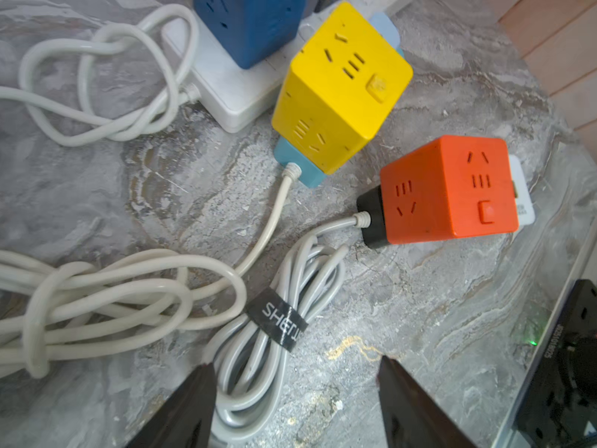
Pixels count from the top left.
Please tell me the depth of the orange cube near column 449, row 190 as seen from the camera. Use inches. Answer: 5.8
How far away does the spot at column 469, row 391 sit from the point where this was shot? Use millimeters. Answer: 234
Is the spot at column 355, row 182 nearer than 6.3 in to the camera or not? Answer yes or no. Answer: No.
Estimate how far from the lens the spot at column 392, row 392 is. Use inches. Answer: 3.2
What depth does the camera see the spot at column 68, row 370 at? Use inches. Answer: 5.9
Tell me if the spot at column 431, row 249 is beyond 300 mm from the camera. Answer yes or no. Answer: No.
